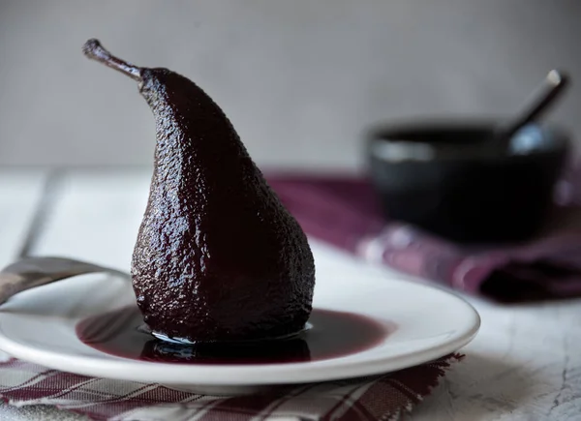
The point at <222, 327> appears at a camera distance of 47.1 cm.
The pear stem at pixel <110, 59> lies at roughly 50.1 cm from the camera.
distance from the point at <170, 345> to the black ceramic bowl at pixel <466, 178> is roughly 32.4 cm
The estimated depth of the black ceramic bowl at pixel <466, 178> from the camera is 76.4 cm.
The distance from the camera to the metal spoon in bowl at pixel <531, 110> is 73.8 cm.
